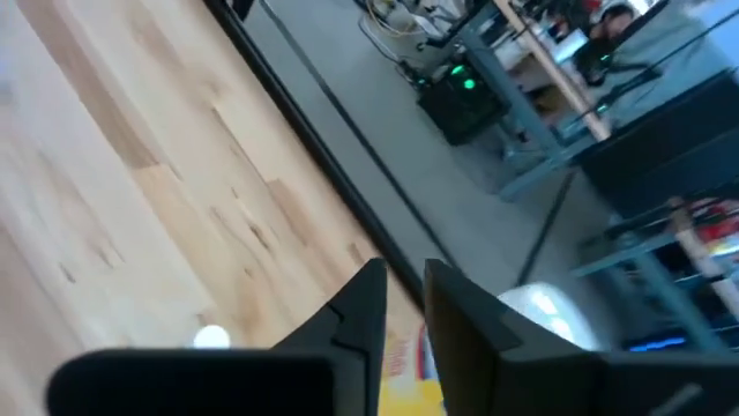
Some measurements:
The spot at (702, 340) appears at a camera distance of 8.9 ft.
The spot at (547, 255) appears at a camera distance of 9.9 ft.
The spot at (298, 220) appears at a camera distance of 1.5 ft.
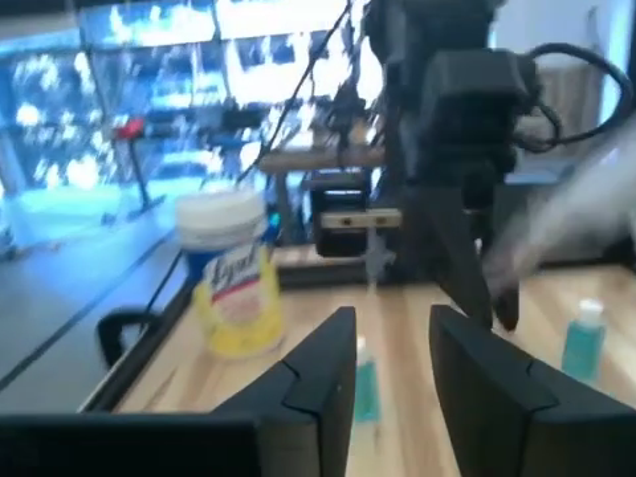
The spot at (521, 416) appears at a camera distance of 0.2 ft.
The spot at (577, 355) appears at a camera distance of 1.4 ft.
The spot at (107, 241) appears at a camera distance of 12.9 ft.
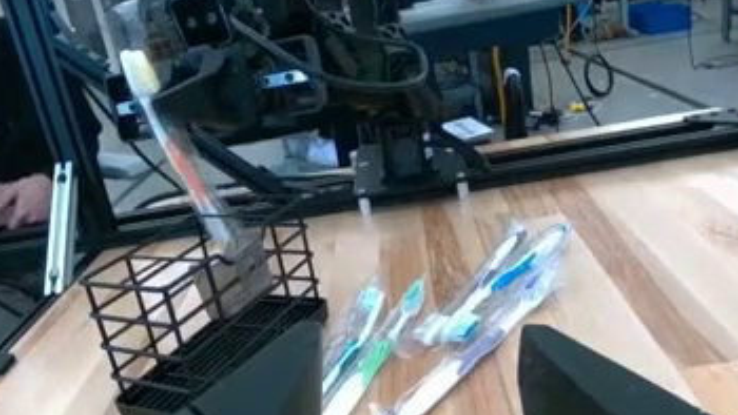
The spot at (724, 123) appears at a camera distance of 2.5 ft.
The spot at (639, 190) appears at a camera distance of 2.2 ft.
The spot at (258, 344) appears at a camera distance of 1.5 ft.
